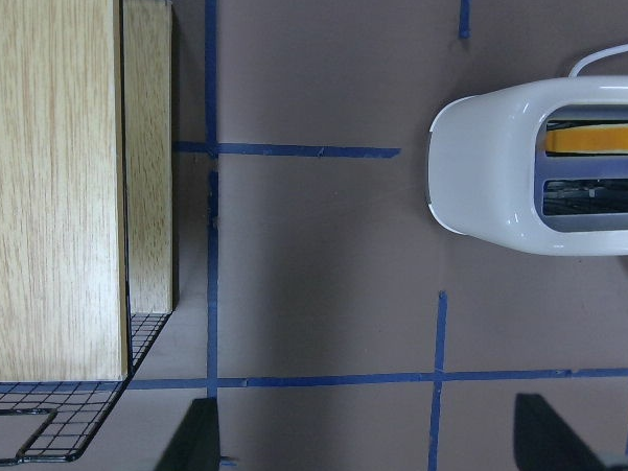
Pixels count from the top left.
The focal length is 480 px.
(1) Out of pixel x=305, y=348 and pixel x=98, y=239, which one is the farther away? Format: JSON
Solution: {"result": "pixel x=305, y=348"}
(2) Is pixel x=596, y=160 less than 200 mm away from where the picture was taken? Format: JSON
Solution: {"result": false}
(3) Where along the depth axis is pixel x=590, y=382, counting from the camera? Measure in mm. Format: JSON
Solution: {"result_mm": 544}
